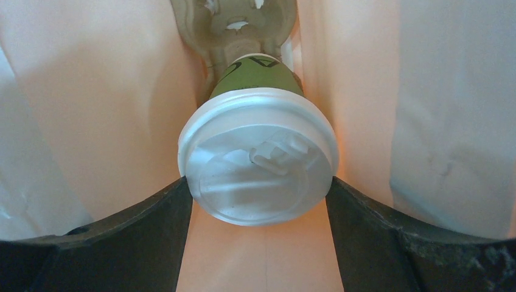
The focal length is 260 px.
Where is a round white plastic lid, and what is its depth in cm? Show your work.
Pixel: (258, 152)
Endpoints: (178, 156), (338, 156)
Size in the image = 338 − 178 = 160 px
Actual size ≈ 8.1 cm
Distance = focal length × actual size / size in the image = 260 × 8.1 / 160 = 13.2 cm
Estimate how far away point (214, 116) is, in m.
0.126
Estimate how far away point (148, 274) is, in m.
0.089
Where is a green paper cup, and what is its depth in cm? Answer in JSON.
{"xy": [257, 71], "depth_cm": 16.8}
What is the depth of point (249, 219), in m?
0.156
